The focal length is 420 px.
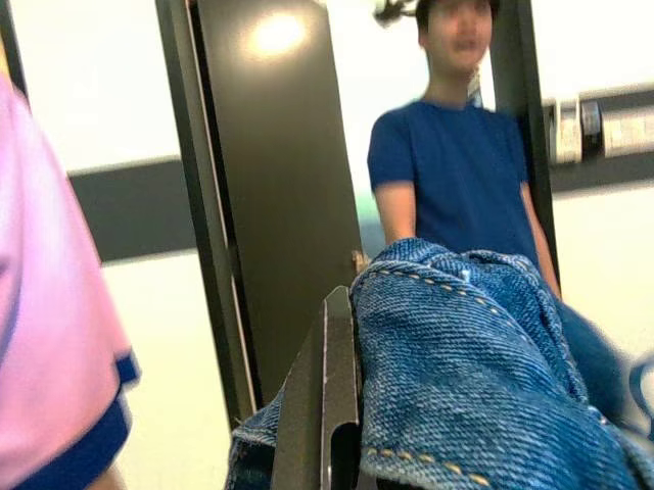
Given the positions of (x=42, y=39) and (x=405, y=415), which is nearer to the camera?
(x=405, y=415)

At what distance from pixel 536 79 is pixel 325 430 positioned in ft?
3.822

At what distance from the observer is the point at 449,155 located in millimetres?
931

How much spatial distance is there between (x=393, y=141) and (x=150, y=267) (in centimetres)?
66.4

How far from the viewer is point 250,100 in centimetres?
113.8

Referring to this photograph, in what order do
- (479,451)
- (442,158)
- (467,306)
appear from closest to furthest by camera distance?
1. (479,451)
2. (467,306)
3. (442,158)

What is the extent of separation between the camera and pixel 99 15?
1.115 m

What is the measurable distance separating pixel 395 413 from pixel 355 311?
0.099 ft

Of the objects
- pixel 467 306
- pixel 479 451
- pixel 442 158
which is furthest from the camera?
pixel 442 158

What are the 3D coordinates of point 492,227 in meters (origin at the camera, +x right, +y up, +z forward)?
(0.360, 0.035, 0.927)

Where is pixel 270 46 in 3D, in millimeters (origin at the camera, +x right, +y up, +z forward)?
(-161, 529, 1118)

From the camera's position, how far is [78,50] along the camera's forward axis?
112.6cm

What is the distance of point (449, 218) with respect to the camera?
93.0 cm

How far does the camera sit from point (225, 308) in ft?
3.519

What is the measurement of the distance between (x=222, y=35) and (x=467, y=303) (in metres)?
1.207

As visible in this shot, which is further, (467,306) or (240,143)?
(240,143)

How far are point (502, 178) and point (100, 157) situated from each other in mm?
1047

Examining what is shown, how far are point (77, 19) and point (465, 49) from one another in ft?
3.326

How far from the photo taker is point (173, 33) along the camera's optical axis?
3.533 feet

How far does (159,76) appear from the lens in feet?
3.628

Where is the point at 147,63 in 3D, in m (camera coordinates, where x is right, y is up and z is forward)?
(-0.489, 0.480, 1.112)

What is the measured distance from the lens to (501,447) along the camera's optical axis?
0.055 m
